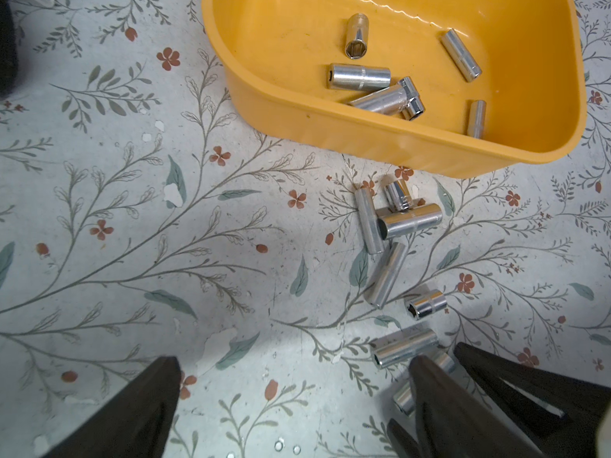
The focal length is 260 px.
Q1. Quick one: left or right to line the gripper up with the yellow box at [277, 33]?
A1. Left.

Q2. If the goal is to move the gripper away from the metal socket at [347, 76], is the correct sideways direction left or right?
A2. Left.

Q3. To move toward the yellow box at [277, 33], should the gripper go up or down in the image?
A3. Up.

